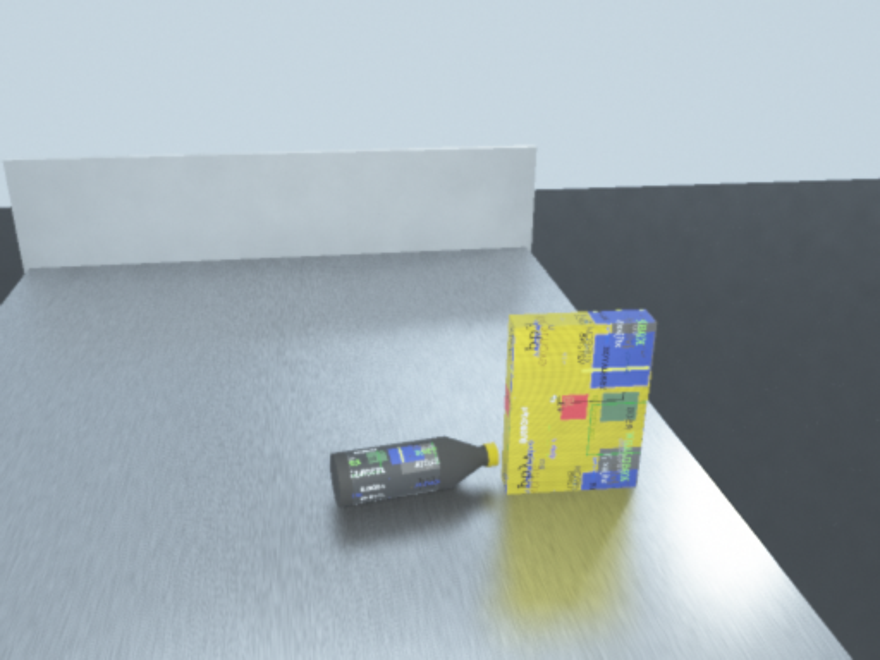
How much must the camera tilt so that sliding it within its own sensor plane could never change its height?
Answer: 66°.
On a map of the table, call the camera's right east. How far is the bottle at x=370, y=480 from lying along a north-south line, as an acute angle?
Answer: 72°.
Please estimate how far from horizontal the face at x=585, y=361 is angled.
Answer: 90°.
